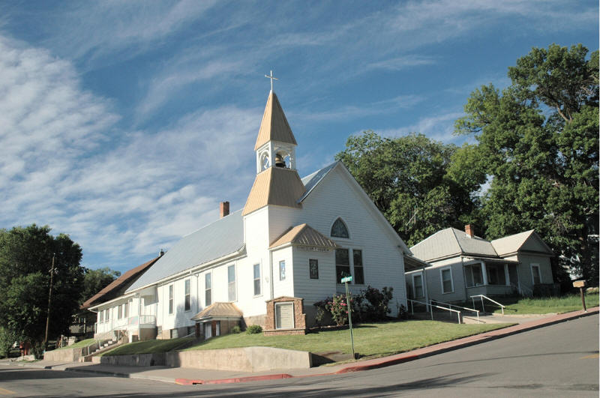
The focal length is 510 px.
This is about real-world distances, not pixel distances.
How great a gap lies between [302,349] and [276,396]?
7.07 m

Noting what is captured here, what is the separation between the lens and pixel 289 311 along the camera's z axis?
22188mm

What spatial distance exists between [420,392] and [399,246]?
65.6 ft

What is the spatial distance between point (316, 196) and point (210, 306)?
26.4 ft

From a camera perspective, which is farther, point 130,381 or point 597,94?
point 597,94

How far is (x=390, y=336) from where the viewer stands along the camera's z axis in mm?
19016

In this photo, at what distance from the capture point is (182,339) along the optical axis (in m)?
26.3

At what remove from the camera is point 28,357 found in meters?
43.5

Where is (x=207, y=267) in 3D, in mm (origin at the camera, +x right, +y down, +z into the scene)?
(-5384, 3967, 29906)

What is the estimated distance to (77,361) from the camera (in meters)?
33.2

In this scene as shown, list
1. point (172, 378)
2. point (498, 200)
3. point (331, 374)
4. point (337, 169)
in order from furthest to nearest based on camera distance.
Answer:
point (498, 200)
point (337, 169)
point (172, 378)
point (331, 374)

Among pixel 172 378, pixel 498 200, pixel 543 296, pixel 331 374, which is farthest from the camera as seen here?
pixel 498 200

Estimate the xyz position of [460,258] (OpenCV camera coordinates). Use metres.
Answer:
(11.08, 4.08, 35.44)

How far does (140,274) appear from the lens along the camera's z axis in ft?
164

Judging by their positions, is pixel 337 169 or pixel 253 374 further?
pixel 337 169

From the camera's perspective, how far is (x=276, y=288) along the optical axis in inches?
940

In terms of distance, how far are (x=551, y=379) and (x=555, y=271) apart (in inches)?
1475

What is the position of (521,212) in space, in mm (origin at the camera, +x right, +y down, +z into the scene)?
(17528, 1068, 40688)

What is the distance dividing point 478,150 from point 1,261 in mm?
42436

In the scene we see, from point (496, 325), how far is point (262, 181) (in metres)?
13.1

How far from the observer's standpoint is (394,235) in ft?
93.9

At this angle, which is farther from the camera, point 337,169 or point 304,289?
point 337,169

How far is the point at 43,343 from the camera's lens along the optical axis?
44.3 metres
